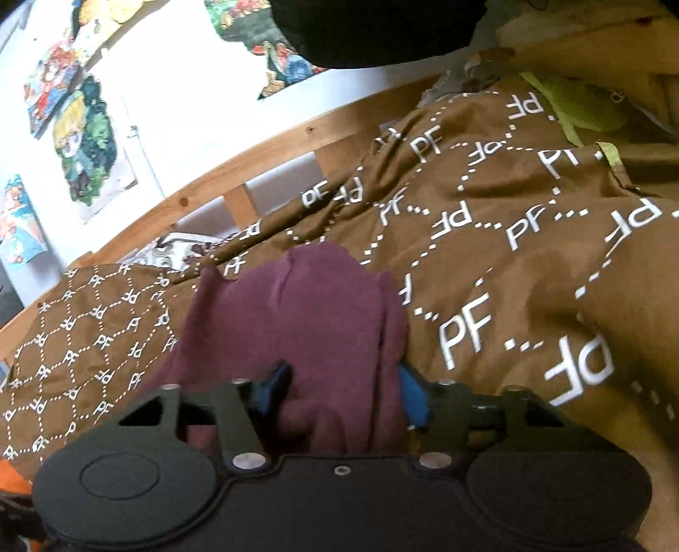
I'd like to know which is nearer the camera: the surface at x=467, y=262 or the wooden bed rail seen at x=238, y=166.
The surface at x=467, y=262.
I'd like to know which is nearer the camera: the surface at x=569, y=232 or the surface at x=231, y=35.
The surface at x=569, y=232.
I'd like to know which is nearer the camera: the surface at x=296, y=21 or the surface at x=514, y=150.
The surface at x=514, y=150.
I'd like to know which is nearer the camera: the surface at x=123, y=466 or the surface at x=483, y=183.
The surface at x=123, y=466.
